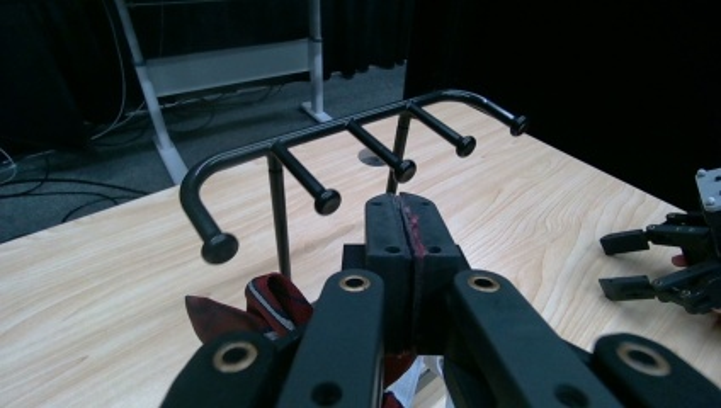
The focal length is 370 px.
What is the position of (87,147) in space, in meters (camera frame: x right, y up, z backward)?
(-0.985, 0.207, -1.320)

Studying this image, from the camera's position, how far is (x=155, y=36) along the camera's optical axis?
158.2cm

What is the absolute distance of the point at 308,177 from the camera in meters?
0.164

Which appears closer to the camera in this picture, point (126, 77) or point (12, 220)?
point (12, 220)

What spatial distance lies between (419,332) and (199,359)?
0.048m

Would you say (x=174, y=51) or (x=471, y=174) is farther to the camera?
(x=174, y=51)

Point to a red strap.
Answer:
(410, 223)

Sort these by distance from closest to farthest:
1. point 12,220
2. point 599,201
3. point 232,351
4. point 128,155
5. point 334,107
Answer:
1. point 232,351
2. point 599,201
3. point 12,220
4. point 128,155
5. point 334,107

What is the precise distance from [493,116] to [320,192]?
0.132 meters

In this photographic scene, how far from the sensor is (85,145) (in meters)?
1.314

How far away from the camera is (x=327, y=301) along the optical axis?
66mm

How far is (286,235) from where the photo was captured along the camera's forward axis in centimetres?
22.9

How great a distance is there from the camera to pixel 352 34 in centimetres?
222.4

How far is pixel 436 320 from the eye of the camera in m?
0.084

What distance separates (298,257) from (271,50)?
1.475 m

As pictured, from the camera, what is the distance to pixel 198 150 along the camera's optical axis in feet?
5.284

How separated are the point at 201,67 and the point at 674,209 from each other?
1.571m

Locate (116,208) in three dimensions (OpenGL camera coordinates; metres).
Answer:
(-0.274, -0.004, -0.411)
